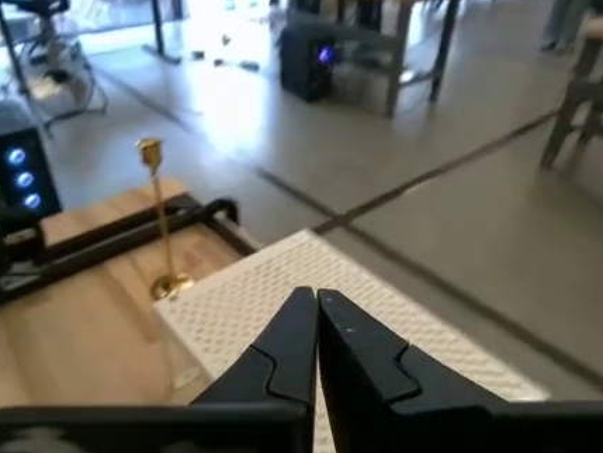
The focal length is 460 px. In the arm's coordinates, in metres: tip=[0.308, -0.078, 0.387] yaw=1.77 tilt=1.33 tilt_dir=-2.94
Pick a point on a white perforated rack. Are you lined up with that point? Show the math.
White perforated rack: pixel (217, 318)
Going straight down, the gripper lands: below the picture
Gap right in the picture: about -0.083 m
Gap up in the picture: about 0.256 m
Picture right, in the arm's axes = (cos(yaw), sin(yaw)) = (cos(1.77), sin(1.77)) = (-0.198, 0.980)
Picture up, in the arm's axes = (-sin(yaw), cos(yaw)) = (-0.980, -0.198)
Move = gap right * picture right + gap up * picture up = -0.083 * (-0.198, 0.980) + 0.256 * (-0.980, -0.198) = (-0.234, -0.132) m
Target = tip + move = (0.308, -0.078) + (-0.234, -0.132) = (0.074, -0.210) m
Length of the move = sqrt((-0.234)^2 + (-0.132)^2) = 0.269 m
Lined up (within 0.02 m)? 0.269 >= 0.02, so no
